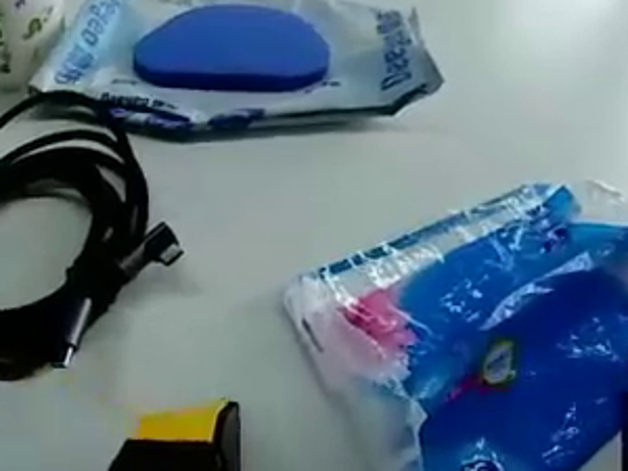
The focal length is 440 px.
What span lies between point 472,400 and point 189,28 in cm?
23.4

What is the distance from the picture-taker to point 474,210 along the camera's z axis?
18.1cm

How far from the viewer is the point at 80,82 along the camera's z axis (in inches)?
7.99

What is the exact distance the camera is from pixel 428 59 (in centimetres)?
20.3

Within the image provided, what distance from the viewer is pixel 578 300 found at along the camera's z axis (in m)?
0.14

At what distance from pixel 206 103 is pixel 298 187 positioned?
67mm

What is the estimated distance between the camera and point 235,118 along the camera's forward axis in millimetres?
195

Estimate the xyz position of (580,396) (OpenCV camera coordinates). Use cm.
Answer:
(9.0, 5.9, 12.7)

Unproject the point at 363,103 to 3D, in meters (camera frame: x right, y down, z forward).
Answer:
(0.022, -0.062, 0.203)

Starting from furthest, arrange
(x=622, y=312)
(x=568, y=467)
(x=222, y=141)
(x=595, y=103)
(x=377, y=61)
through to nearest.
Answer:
(x=595, y=103), (x=377, y=61), (x=222, y=141), (x=622, y=312), (x=568, y=467)

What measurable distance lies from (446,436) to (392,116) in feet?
0.48

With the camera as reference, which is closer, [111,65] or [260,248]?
[260,248]

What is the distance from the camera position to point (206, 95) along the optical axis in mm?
212

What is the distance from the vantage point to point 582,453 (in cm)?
11.9

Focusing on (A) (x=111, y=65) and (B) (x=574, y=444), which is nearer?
(B) (x=574, y=444)

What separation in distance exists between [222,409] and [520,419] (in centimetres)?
9.3

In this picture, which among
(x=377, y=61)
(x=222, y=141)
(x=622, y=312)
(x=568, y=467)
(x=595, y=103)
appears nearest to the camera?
(x=568, y=467)

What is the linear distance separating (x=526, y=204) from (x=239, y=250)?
124 mm

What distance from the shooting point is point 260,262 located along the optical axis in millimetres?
164

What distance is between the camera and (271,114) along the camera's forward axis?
7.77 inches

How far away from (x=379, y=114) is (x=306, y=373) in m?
0.13

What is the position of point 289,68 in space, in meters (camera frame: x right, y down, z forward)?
(-0.015, -0.085, 0.216)

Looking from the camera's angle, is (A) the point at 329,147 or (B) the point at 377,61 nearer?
(A) the point at 329,147
